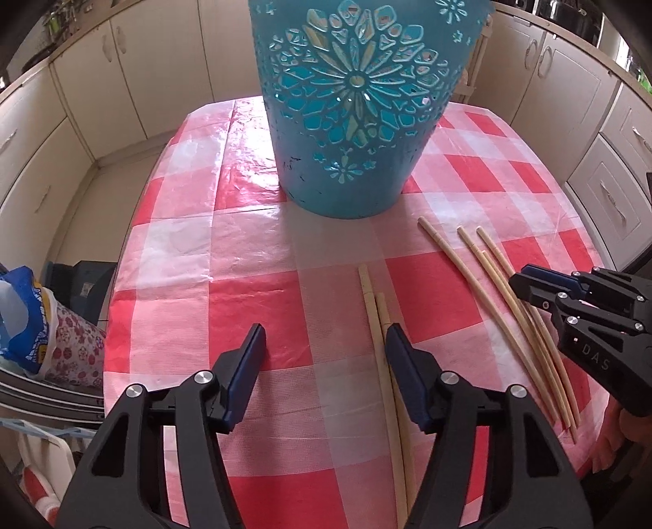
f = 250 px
**Find the distance between the point at <355, 460> and the point at <227, 427>. Answer in m.**
0.074

**how far apart the point at <220, 371> and the teal perforated basket @ <351, 106>
Answer in m.**
0.121

